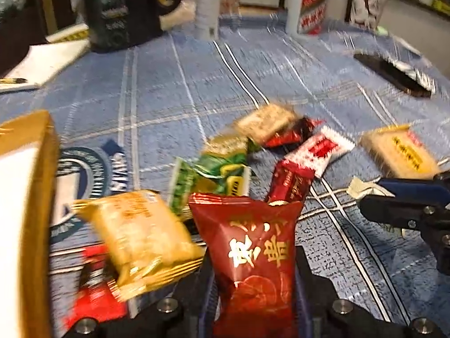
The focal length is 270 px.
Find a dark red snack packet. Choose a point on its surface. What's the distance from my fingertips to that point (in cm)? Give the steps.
Where the fingertips would meet: pixel (252, 258), depth ≈ 13.1 cm
Dark red snack packet: pixel (289, 185), depth ≈ 21.4 cm
Forward = object depth − fingertip depth = 21.4 − 13.1 = 8.3 cm
Right of the fingertips ≈ 2.9 cm
Down from the fingertips ≈ -3.6 cm
Total distance = √(forward² + right² + down²) = √(8.3² + 2.9² + (-3.6)²) = 9.5 cm
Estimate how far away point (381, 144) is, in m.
0.254
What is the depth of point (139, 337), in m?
0.063
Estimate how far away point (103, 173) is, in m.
0.223
